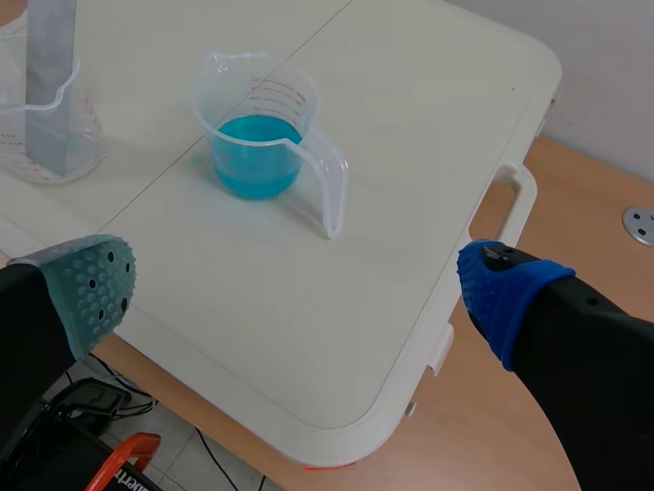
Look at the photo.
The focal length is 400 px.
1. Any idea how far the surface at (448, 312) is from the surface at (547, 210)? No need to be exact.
Approximately 40 cm
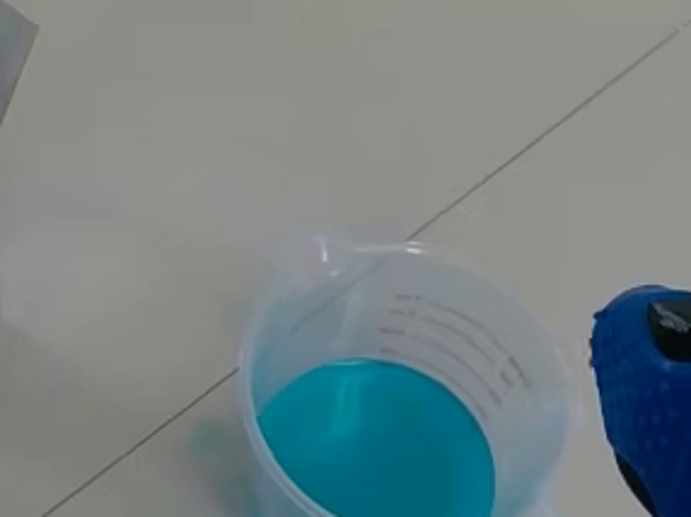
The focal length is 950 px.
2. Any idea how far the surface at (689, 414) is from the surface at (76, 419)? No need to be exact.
Approximately 27 cm
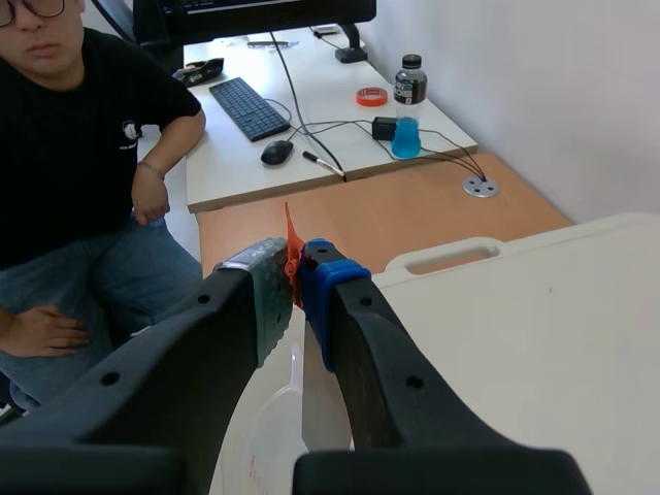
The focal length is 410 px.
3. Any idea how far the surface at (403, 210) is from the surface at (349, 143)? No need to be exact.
Approximately 27 cm
